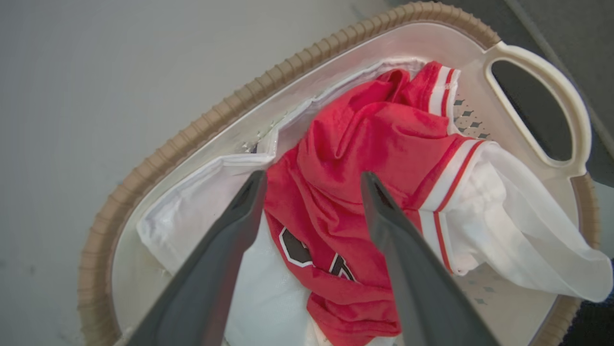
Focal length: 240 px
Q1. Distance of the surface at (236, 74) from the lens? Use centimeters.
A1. 25.6

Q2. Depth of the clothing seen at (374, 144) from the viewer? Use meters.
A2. 0.157

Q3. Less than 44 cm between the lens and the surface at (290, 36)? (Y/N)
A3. Y

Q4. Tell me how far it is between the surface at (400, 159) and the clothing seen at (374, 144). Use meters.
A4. 0.020

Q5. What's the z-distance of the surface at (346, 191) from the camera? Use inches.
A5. 5.9

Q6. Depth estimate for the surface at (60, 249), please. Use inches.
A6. 7.7

